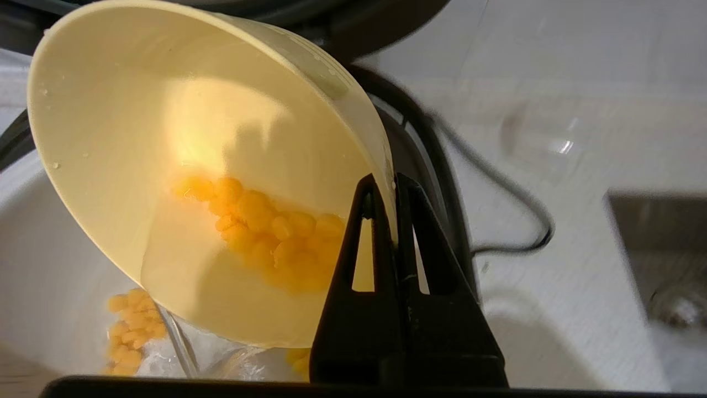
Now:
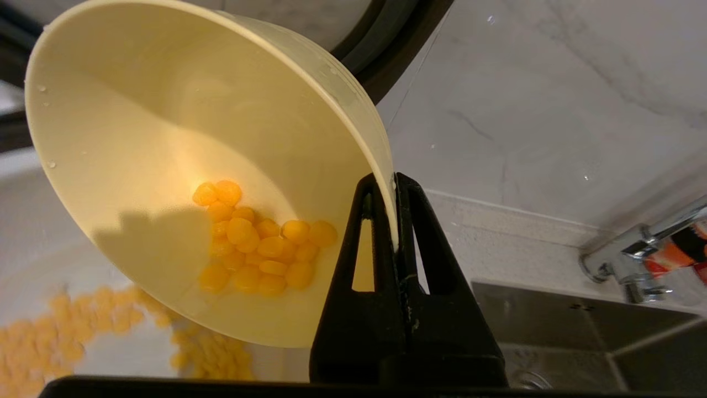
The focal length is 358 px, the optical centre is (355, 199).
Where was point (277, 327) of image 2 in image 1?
hidden
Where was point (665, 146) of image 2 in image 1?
out of view
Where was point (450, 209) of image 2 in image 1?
[569, 108]
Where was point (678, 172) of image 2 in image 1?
out of view
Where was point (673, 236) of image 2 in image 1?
out of view
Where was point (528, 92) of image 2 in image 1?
out of view
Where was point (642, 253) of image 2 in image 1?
out of view
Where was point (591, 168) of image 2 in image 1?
out of view
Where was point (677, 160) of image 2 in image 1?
out of view
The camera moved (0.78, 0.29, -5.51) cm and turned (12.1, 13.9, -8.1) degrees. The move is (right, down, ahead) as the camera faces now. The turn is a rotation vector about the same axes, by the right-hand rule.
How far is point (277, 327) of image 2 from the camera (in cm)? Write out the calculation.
Same point in image 1: hidden, so can't triangulate
Depth by eye ~ 15.9 cm
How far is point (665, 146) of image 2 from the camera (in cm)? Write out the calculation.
Same point in image 1: out of view, so can't triangulate
Depth by eye ~ 48.5 cm
